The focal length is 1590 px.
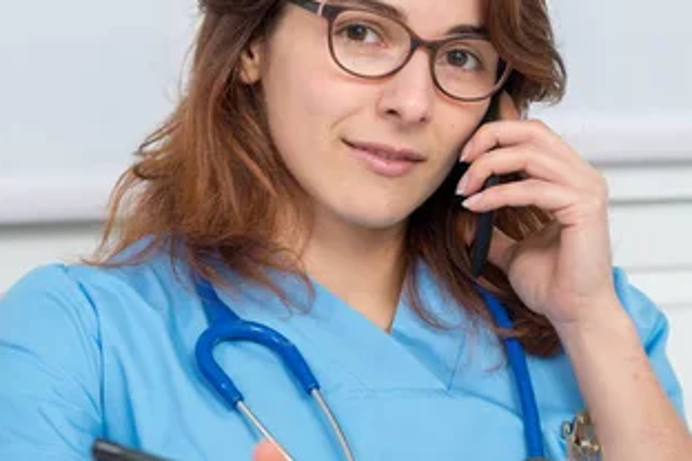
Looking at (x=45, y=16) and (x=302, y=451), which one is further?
(x=45, y=16)

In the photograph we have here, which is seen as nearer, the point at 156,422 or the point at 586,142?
the point at 156,422

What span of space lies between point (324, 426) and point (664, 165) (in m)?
0.90

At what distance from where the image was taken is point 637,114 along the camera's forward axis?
2.09 metres

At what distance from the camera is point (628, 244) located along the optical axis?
2077 mm

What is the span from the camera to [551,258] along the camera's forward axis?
1.49 meters

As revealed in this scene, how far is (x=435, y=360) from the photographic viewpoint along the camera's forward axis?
1.45 m

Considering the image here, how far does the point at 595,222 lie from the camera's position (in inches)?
57.3

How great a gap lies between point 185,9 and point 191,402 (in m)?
0.75

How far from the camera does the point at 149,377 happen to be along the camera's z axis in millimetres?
1344

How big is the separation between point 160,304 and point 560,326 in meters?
0.36

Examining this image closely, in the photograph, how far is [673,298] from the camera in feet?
6.82

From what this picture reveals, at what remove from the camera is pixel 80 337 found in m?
1.34

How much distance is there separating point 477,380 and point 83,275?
36cm

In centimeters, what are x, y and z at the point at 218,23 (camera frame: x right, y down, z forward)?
(-12, -20, 155)

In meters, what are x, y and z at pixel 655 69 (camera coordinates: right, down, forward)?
(0.41, -0.21, 2.09)

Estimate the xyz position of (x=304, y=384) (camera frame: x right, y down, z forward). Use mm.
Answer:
(-34, 130, 1341)

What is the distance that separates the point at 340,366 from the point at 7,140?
0.72 meters

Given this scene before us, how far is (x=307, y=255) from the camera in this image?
1.51 m

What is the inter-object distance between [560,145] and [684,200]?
669 millimetres

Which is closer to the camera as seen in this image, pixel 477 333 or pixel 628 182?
pixel 477 333
